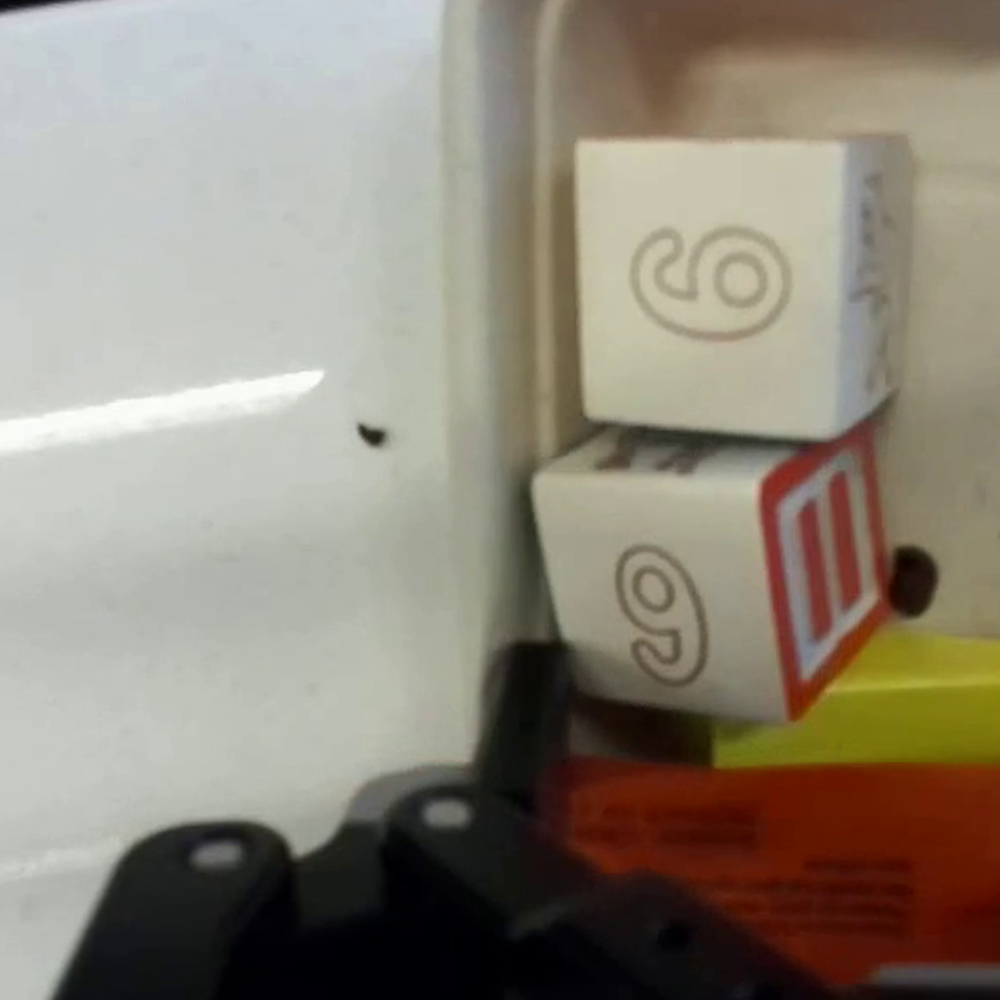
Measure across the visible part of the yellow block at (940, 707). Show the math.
Real size ≈ 1.6 cm
Opposite edges: (940, 634), (940, 763)
Size in the image = 763 - 634 = 129 px
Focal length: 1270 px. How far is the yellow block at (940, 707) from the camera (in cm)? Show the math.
Distance from the camera = focal length × real size / size in the image = 1270 × 1.6 / 129 = 15.8 cm
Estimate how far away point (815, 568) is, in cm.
14.4
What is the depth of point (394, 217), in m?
0.161
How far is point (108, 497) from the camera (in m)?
0.170
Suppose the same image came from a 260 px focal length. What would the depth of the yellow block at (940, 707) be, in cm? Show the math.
Distance from the camera = focal length × real size / size in the image = 260 × 1.6 / 129 = 3.2 cm
